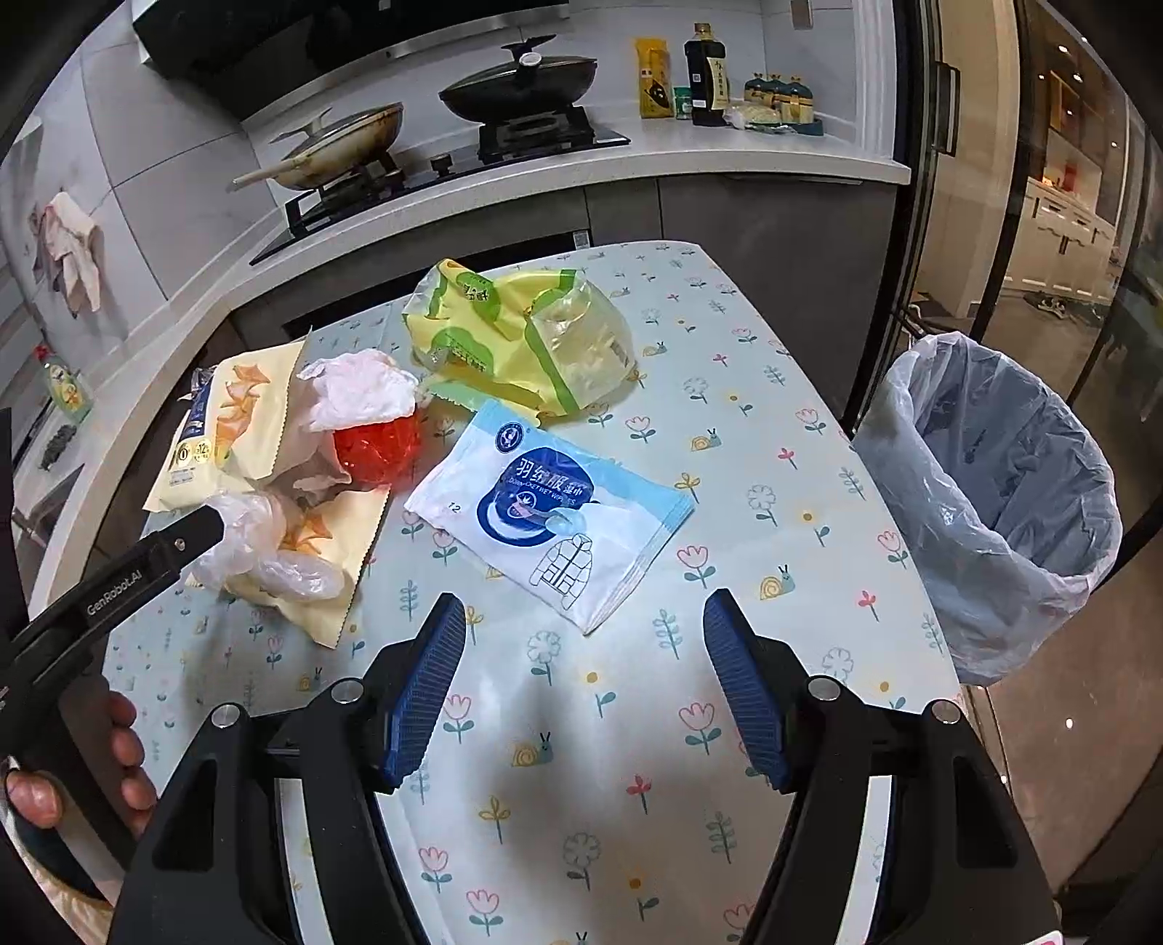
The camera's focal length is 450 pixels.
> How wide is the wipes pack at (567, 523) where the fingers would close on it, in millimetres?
80 mm.
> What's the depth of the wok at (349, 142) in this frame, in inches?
23.0 in.
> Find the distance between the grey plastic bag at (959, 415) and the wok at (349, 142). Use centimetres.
104.9 cm.
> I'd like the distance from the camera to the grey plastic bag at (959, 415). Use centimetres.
33.6 cm.
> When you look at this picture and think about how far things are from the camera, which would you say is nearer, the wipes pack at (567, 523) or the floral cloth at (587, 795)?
The floral cloth.
